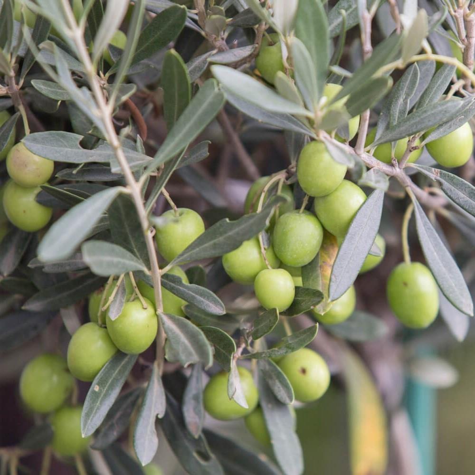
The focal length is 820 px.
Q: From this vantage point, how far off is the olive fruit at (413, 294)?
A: 31.3 cm
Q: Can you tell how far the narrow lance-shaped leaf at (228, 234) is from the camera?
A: 25.5 cm
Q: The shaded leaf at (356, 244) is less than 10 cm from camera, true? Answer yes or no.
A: no
